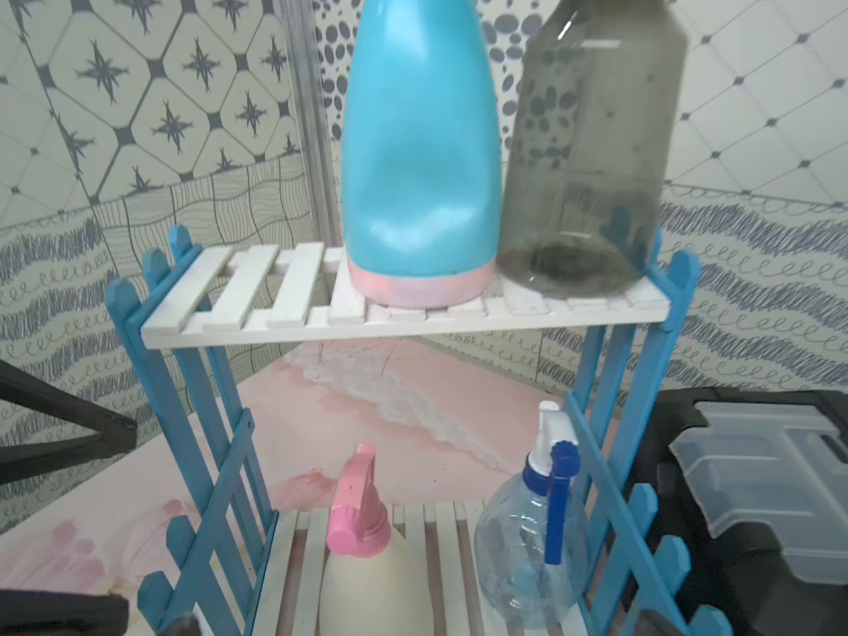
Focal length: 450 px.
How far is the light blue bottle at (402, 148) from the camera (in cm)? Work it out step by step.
Physical span ≈ 7.2 cm
Edges: (342, 148), (499, 148)
Apparent span = 499 − 342 = 157 px
Depth = focal length × physical span / apparent span = 450 × 7.2 / 157 = 20.6 cm
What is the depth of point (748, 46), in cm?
38.0
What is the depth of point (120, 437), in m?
0.213
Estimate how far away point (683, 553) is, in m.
0.244
